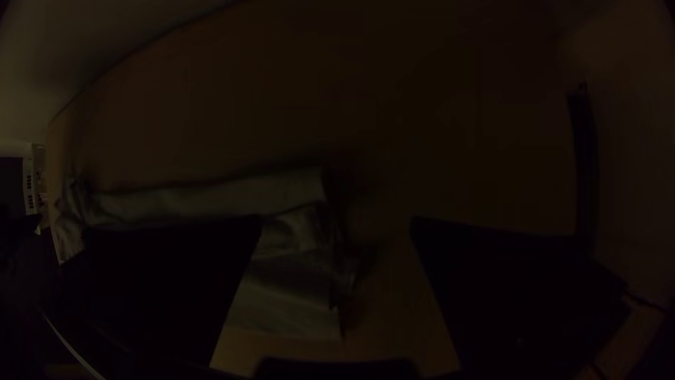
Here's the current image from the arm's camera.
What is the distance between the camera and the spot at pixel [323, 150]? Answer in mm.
roughly 217 mm

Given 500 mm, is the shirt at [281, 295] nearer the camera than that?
yes

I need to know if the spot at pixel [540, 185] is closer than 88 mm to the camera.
no

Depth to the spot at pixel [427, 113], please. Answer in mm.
roughly 209 mm

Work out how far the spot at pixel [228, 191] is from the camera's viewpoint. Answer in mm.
roughly 220 mm

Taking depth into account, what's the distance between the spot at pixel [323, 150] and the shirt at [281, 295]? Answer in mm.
roughly 150 mm

